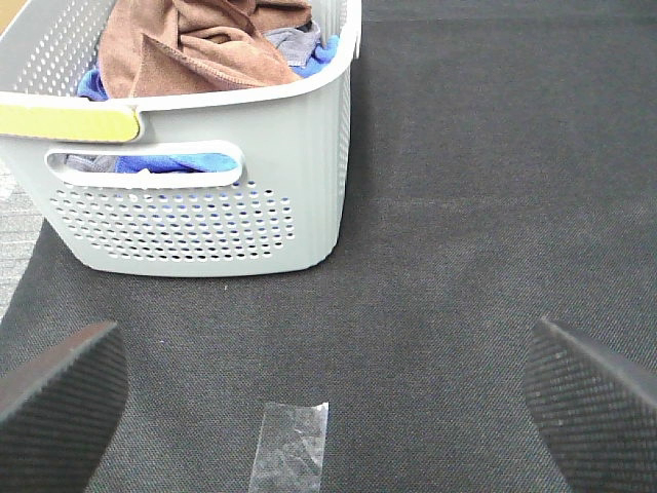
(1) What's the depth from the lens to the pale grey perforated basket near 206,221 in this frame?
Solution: It's 35.5cm away.
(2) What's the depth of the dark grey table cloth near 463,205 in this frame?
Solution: It's 46.5cm away.
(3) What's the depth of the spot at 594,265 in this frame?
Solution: It's 41.8cm away.
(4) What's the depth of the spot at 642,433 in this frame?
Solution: It's 8.2cm away.
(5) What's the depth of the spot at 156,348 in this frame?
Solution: It's 38.4cm away.
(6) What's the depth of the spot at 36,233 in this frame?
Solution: It's 46.1cm away.
